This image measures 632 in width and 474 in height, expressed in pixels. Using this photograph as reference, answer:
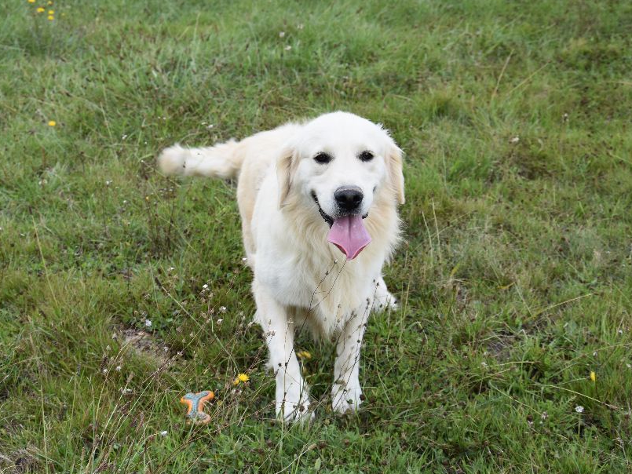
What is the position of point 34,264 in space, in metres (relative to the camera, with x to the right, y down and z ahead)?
(-1.45, 0.14, 3.25)

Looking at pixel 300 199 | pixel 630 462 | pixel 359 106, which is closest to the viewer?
pixel 630 462

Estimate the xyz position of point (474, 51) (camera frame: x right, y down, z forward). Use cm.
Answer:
(136, -159, 544)

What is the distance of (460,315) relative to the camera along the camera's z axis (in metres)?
3.07

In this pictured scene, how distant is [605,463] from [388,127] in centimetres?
283

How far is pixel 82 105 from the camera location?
4508 mm

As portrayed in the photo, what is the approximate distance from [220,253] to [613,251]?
2192mm

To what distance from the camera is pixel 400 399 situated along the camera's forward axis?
8.49ft

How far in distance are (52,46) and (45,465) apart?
13.3 ft

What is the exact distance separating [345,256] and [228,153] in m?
1.53

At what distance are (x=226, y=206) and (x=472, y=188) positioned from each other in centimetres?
156

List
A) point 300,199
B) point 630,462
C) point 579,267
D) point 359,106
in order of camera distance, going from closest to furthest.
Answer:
point 630,462 < point 300,199 < point 579,267 < point 359,106

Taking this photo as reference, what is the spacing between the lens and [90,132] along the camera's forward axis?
4375 millimetres

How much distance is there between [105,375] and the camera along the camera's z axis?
222cm

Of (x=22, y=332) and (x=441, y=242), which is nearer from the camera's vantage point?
(x=22, y=332)

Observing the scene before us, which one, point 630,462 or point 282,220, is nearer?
point 630,462

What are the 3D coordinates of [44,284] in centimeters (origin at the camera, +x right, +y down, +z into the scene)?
(-132, 23, 307)

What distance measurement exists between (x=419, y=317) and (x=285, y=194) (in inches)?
36.8

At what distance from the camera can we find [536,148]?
4352mm

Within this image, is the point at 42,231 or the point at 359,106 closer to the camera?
the point at 42,231

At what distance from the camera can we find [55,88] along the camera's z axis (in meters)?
4.72

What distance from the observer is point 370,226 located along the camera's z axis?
279cm

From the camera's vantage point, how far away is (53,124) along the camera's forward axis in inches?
170
